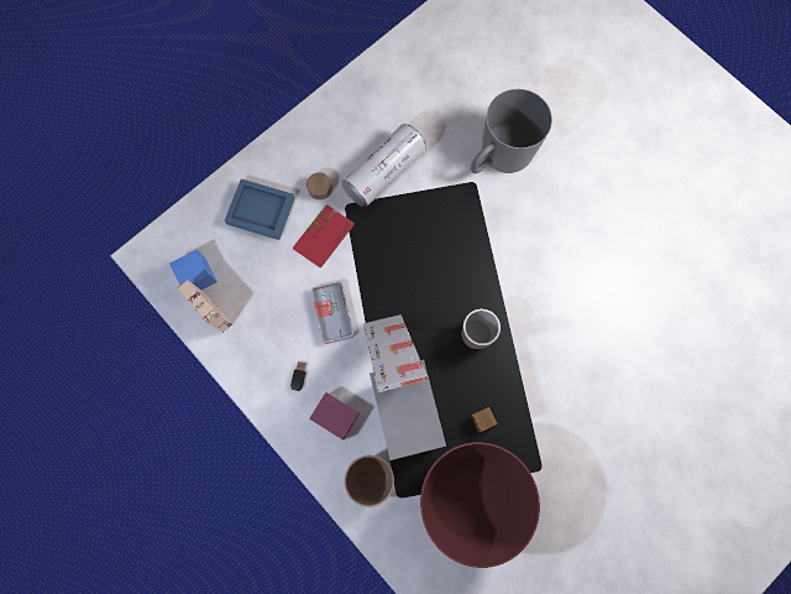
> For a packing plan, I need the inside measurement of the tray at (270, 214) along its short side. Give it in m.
0.054
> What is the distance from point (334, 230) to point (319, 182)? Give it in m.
0.075
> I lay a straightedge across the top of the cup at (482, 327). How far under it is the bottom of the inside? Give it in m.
0.055
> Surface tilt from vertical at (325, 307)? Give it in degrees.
90
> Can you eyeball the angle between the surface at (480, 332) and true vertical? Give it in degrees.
90
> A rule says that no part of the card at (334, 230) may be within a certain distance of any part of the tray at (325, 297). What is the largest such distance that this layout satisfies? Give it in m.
0.030
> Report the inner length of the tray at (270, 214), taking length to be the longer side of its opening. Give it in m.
0.068
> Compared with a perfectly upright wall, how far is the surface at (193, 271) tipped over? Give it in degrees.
90
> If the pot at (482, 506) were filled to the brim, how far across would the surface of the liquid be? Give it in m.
0.140
